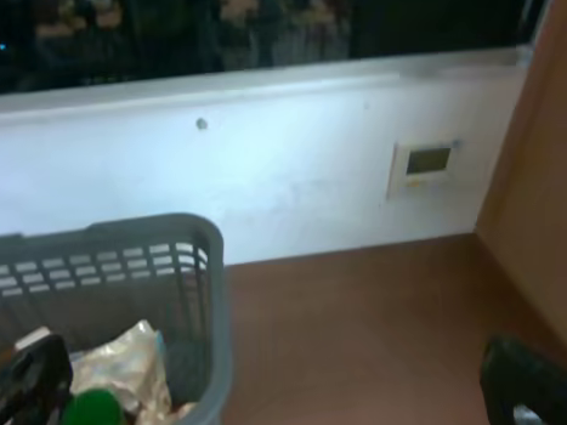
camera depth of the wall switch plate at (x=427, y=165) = 736 mm
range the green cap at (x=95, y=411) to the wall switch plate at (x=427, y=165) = 652 mm
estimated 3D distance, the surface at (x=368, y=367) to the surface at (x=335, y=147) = 375 mm
